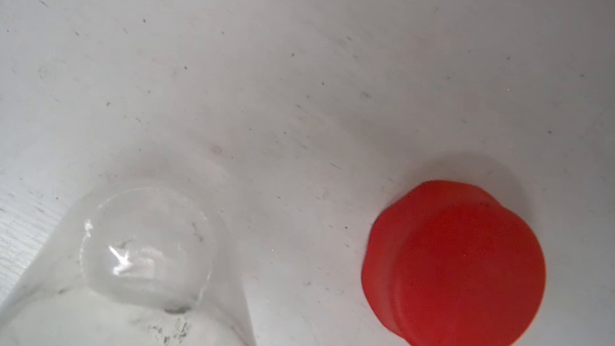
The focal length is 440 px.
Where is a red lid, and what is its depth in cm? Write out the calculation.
Position in the image: (454, 260)
Edges: (405, 338), (500, 206)
Size in pixels = sqrt((500 - 405)^2 + (338 - 206)^2) = 163 px
Real size: about 6.1 cm
Distance = focal length * real size / size in pixels = 440 * 6.1 / 163 = 16.5 cm
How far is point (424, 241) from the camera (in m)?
0.174
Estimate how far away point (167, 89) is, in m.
0.186
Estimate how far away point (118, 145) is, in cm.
19.0
